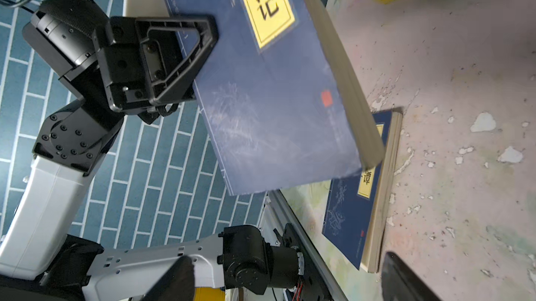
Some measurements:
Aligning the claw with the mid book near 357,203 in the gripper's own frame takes 4.1 inches right and 6.3 inches down.
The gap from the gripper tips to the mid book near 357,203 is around 10.8 inches.
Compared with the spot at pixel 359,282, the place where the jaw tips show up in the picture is higher.
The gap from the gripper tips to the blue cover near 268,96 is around 3.2 inches.
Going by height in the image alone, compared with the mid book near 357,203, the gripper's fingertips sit lower.
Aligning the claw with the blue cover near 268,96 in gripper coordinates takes 0.3 inches left and 1.4 inches up.
